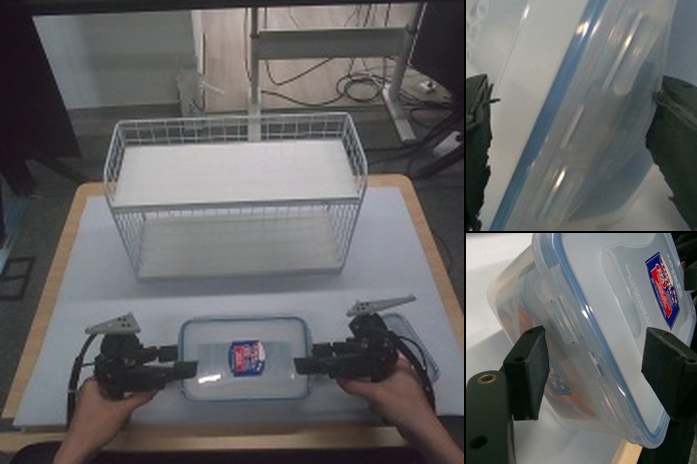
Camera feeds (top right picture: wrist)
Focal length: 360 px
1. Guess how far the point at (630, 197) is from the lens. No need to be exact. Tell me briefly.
Around 16 cm.
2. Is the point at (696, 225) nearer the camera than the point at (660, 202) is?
yes
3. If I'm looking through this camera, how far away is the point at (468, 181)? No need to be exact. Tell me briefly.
The camera is 7 cm from the point at (468, 181).
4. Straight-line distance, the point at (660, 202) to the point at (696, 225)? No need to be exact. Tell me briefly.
Best guess: 7 cm.
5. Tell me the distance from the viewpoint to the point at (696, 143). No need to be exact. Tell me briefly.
Its depth is about 8 cm.
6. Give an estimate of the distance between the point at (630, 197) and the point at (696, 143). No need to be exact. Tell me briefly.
~8 cm
